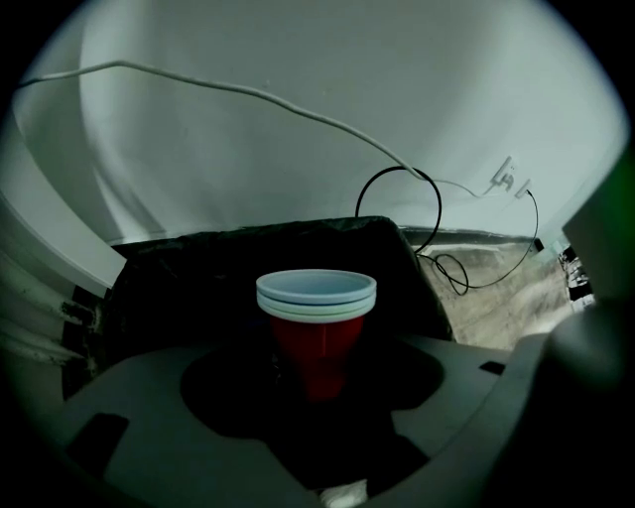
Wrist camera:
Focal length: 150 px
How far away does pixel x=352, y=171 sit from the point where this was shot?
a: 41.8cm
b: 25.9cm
b

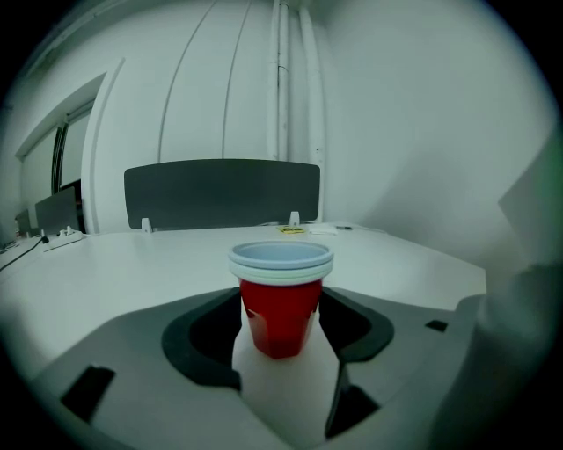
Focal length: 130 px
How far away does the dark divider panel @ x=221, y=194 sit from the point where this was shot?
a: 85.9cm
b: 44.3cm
b

